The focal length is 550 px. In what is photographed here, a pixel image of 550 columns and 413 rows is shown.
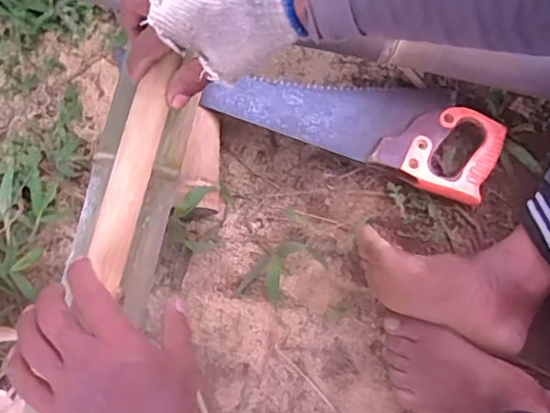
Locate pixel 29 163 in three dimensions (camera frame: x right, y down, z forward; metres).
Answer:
(-0.296, -0.051, 0.668)

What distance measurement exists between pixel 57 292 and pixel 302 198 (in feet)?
1.10

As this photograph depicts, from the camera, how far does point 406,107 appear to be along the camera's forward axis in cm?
67.1

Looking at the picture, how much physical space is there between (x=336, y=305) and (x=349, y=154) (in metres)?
0.18

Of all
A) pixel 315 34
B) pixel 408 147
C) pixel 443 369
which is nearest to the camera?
pixel 315 34

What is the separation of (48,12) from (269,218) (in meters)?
0.40

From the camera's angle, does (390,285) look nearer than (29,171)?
Yes

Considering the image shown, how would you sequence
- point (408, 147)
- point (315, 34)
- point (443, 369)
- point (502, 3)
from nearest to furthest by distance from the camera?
point (502, 3) < point (315, 34) < point (443, 369) < point (408, 147)

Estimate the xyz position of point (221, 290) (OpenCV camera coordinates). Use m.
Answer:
(-0.063, 0.099, 0.653)

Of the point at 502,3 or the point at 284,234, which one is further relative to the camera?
the point at 284,234

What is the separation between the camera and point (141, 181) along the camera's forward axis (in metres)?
0.46

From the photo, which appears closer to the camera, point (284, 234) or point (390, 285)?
point (390, 285)

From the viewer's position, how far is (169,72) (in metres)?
0.46

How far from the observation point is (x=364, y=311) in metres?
0.65

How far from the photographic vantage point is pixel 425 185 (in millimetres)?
655

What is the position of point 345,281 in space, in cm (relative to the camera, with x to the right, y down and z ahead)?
(8.4, 8.9, 65.3)

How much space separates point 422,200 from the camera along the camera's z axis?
2.188 ft

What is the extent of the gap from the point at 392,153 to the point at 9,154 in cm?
46.6

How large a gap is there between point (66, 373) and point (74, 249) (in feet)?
0.48

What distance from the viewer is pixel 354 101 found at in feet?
2.17

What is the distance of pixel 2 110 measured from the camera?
0.70 meters

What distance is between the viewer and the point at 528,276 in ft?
1.97

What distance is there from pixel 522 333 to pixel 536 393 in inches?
2.73
